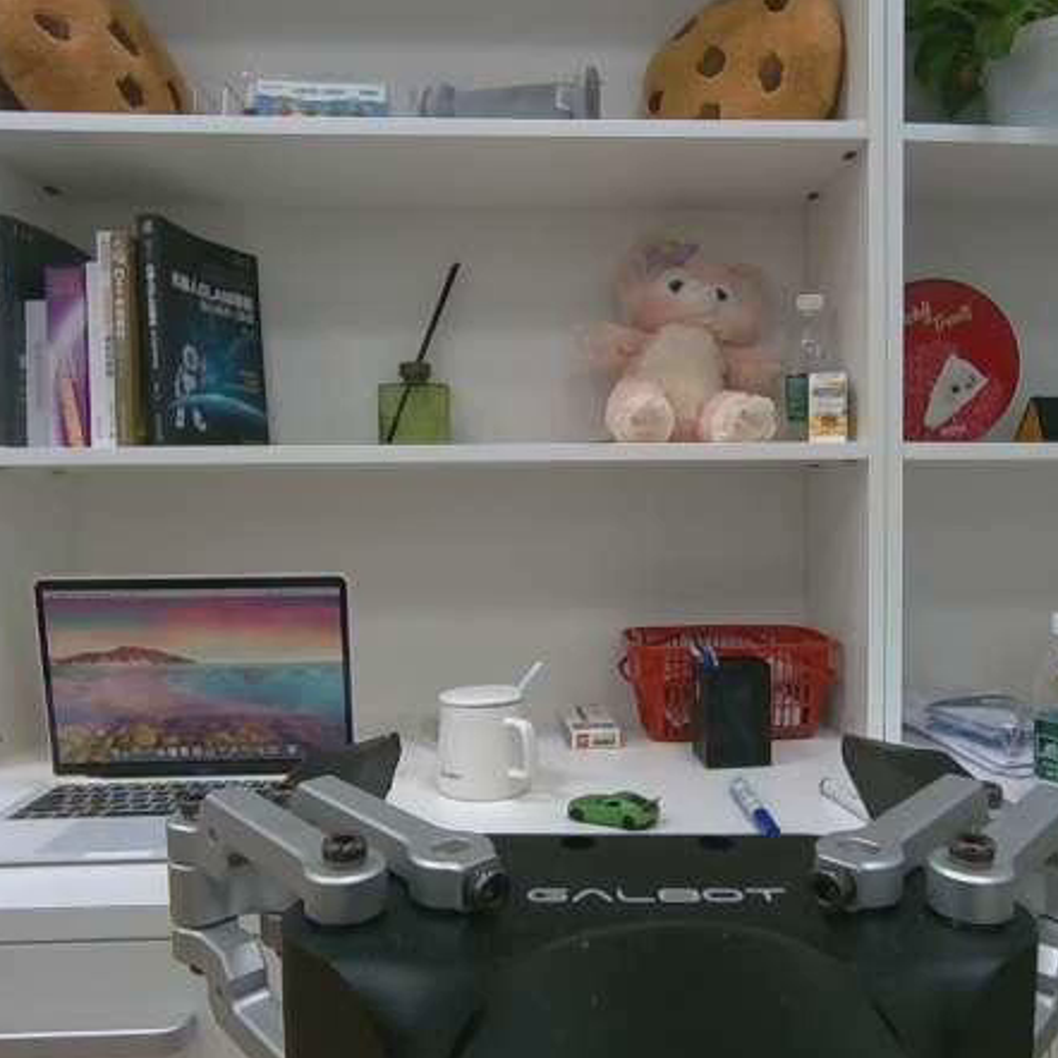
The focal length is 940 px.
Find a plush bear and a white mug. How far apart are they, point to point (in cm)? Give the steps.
Plush bear: pixel (697, 374), depth ~ 111.1 cm
White mug: pixel (484, 736), depth ~ 87.9 cm
Difference in the image plane ~ 44.4 cm
Depth difference = 111.1 - 87.9 = 23.2 cm
Straight-line distance = sqrt(difference in the image plane**2 + depth difference**2) = sqrt(44.4**2 + 23.2**2) = 50.1 cm
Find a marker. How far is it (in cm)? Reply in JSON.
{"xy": [740, 788], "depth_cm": 88.8}
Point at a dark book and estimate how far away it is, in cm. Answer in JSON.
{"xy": [202, 345], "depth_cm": 108.4}
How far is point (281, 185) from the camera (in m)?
1.112
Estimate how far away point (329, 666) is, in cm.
92.2
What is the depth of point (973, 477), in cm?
124.8
